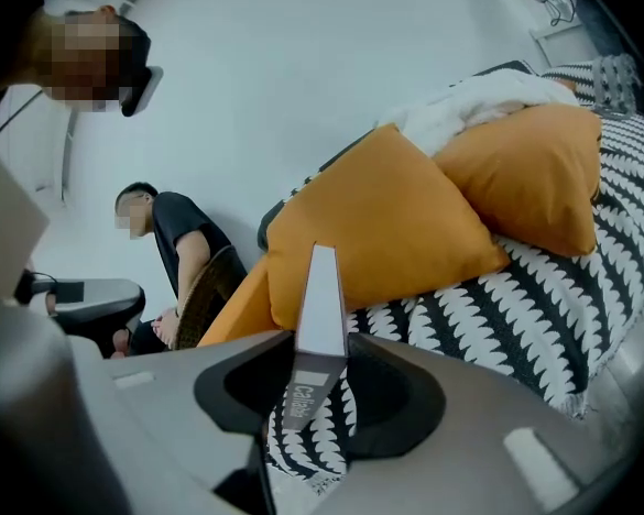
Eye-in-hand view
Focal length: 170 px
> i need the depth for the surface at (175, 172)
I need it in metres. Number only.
0.559
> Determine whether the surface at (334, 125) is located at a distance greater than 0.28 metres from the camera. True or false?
true
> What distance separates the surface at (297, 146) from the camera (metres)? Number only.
0.507
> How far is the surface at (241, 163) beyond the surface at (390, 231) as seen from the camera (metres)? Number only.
0.317
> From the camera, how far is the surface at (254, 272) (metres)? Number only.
0.491
